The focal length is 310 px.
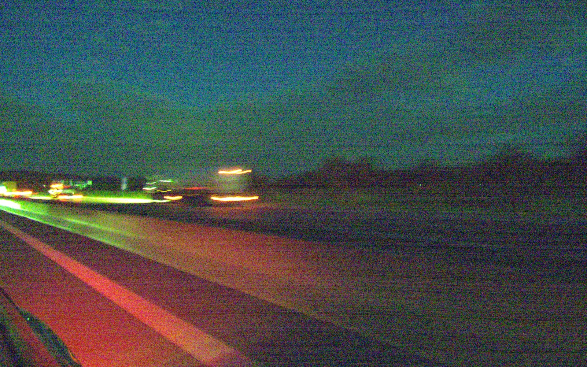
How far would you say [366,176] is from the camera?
36157 mm

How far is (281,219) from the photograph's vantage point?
51.8ft

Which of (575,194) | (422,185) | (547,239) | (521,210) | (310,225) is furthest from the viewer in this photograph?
(422,185)

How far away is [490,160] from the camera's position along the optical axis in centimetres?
2746

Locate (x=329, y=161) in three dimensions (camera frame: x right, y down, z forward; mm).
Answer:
(5160, -2565, 38821)

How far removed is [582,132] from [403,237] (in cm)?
2394

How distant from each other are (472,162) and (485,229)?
20245 millimetres

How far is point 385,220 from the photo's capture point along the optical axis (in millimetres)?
14196

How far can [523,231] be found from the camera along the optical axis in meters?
10.5

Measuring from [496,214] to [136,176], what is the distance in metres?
75.7

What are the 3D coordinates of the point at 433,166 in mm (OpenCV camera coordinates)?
(14188, -1511, 29946)

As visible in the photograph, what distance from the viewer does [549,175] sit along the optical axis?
2305cm

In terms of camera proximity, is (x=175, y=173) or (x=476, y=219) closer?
(x=476, y=219)

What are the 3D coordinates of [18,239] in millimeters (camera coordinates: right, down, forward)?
(-8177, 1664, 9237)

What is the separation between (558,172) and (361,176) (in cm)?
1815

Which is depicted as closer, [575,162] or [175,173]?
[575,162]

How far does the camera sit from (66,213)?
37.9 ft

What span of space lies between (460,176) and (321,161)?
16534 millimetres

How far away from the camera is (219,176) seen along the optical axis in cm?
2485

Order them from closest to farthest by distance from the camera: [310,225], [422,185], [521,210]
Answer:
[310,225] < [521,210] < [422,185]

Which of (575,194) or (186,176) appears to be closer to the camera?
(575,194)

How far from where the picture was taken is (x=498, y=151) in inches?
1046

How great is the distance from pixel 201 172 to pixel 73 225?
1662cm
